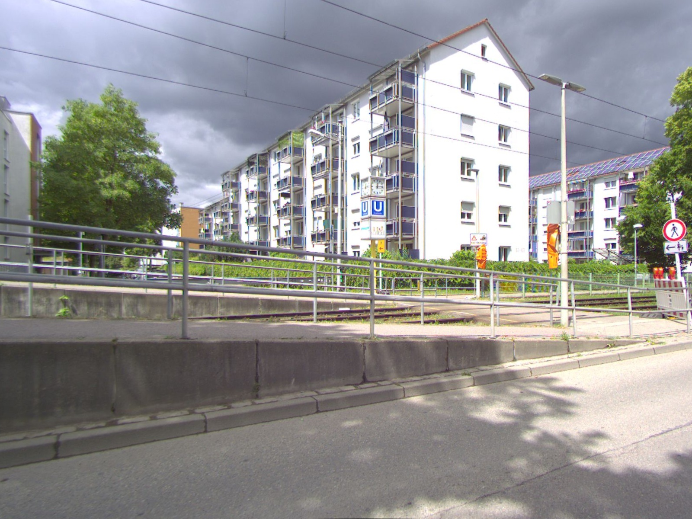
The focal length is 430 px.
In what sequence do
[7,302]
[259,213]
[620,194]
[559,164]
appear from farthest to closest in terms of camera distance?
[620,194], [259,213], [7,302], [559,164]

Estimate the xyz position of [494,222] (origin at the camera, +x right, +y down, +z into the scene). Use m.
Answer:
(10.46, -2.49, 29.36)

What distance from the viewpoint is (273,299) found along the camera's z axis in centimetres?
1317

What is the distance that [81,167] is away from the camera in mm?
30051

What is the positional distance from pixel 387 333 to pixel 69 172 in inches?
1262

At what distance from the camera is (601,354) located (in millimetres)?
6216

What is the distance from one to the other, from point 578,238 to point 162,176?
5656 cm

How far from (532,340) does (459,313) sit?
5.79 m

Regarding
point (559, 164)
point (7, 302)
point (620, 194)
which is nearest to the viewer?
point (559, 164)

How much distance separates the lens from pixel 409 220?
1063 inches

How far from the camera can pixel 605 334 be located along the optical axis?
699 cm

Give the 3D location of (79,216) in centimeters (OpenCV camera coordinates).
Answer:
(-1721, -267, 2866)

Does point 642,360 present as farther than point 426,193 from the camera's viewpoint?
No

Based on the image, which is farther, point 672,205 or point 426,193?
point 672,205

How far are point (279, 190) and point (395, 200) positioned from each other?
1754 cm

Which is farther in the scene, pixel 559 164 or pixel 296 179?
pixel 296 179

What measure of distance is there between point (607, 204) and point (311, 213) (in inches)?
1760

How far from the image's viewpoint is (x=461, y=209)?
2834 centimetres

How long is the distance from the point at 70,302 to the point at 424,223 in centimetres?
1978

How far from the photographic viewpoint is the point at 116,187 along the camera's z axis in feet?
90.8

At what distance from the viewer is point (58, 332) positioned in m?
3.87

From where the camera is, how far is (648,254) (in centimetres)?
3445

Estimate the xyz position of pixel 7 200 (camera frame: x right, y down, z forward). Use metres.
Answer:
(-29.12, -4.93, 38.52)
